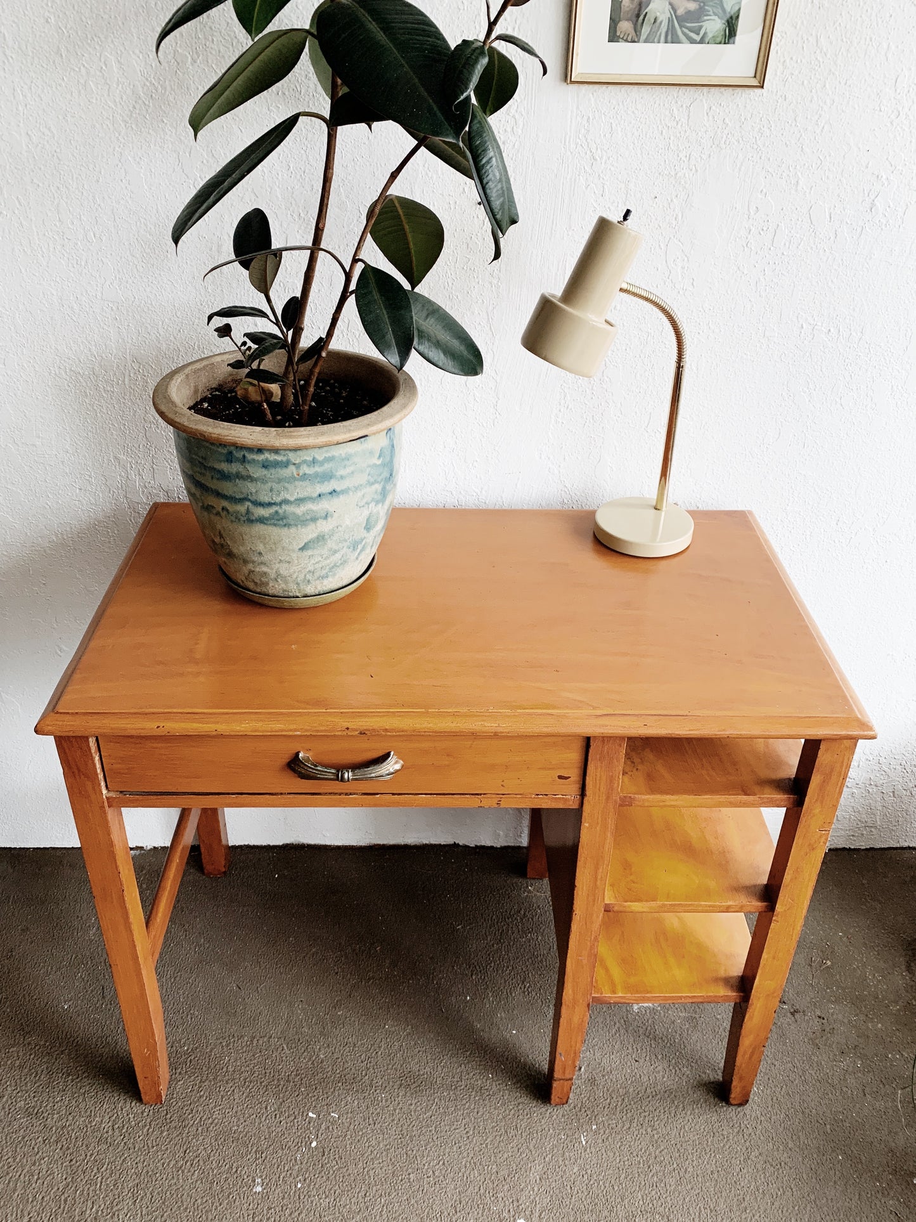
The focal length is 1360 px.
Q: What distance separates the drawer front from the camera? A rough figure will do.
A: 5 feet
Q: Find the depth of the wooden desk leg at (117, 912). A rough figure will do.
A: 6 feet
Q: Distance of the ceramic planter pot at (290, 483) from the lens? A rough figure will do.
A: 5 feet
